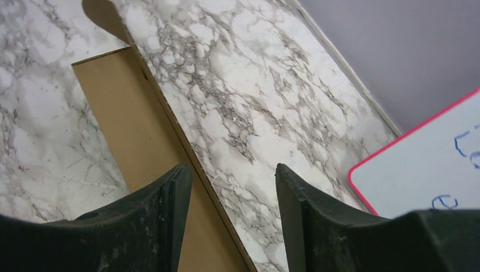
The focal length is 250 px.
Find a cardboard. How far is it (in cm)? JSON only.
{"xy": [149, 148], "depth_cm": 23.1}
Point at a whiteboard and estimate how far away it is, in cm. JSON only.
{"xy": [420, 174], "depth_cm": 41.6}
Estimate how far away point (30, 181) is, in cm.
35.0
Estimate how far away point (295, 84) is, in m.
0.534
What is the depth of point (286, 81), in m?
0.529
